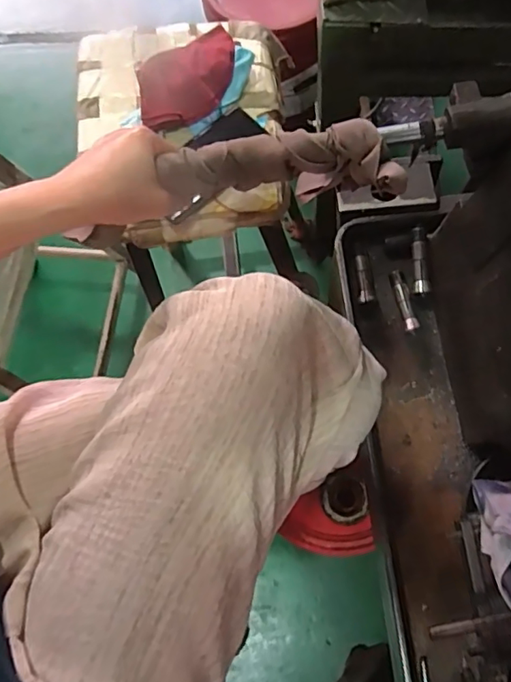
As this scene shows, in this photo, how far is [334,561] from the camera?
3.698 ft

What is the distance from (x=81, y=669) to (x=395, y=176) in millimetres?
362

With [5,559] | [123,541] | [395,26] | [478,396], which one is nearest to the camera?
[123,541]

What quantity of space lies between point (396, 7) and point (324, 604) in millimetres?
1070

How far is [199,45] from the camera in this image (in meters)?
0.67

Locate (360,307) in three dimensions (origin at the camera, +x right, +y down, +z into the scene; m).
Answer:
(0.118, -0.039, 0.570)

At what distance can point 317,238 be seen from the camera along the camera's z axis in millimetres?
1315

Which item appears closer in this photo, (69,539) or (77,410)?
(69,539)

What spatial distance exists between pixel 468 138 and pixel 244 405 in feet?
0.87

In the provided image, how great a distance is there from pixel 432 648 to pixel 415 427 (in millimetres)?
201

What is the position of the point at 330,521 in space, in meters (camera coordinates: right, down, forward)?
(0.124, 0.269, 0.830)

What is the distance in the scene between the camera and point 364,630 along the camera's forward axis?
1086 millimetres

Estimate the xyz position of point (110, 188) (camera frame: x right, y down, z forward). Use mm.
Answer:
(-96, -109, 389)

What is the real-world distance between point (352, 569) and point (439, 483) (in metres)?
0.66

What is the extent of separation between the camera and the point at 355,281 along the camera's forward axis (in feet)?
1.90

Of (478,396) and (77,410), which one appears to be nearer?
(77,410)

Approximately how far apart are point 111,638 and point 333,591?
883mm

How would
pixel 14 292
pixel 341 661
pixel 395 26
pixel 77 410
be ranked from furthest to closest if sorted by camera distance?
pixel 341 661 → pixel 14 292 → pixel 395 26 → pixel 77 410

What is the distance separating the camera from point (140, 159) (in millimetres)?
398

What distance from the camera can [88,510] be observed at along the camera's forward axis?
35.9 cm

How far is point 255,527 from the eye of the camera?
14.00 inches

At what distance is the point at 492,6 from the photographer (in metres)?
0.67

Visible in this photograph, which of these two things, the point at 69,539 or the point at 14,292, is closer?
the point at 69,539
